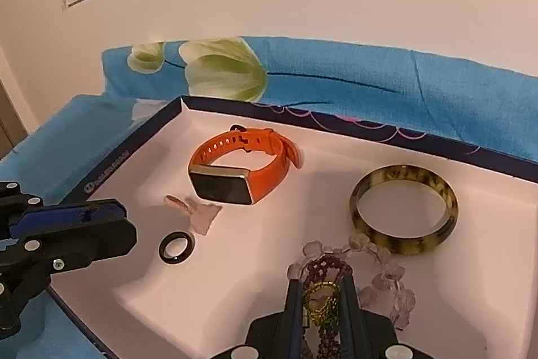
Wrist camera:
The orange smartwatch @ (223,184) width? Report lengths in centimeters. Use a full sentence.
In reality, the orange smartwatch @ (223,184) is 6.7cm wide.
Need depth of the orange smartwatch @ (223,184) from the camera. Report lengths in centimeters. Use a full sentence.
In camera coordinates, the orange smartwatch @ (223,184) has a depth of 20.1cm.
